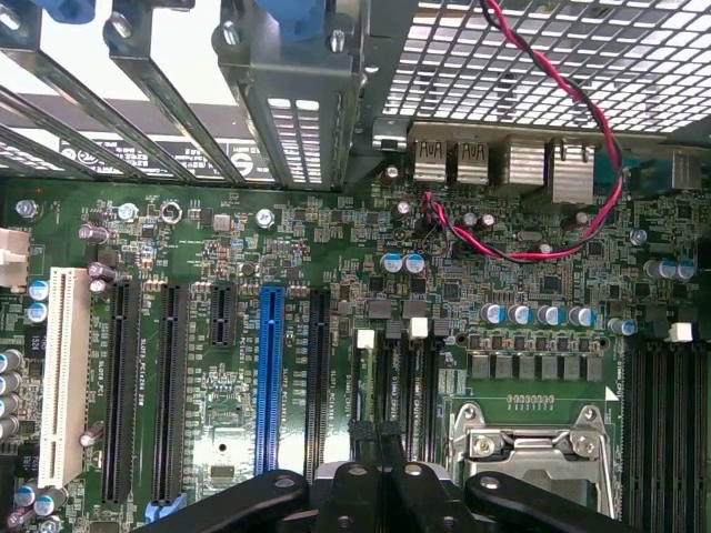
Q1. Report the depth value at the processor socket seen at column 532, row 443. Answer in a sentence.
A1. It's 7.5 in away.

Q2. Report the depth value at the motherboard seen at column 521, row 278. Answer in a sentence.
A2. It's 7.8 in away.

Q3. Report the depth value at the point at column 603, row 23. Answer in a sentence.
A3. It's 3.9 in away.

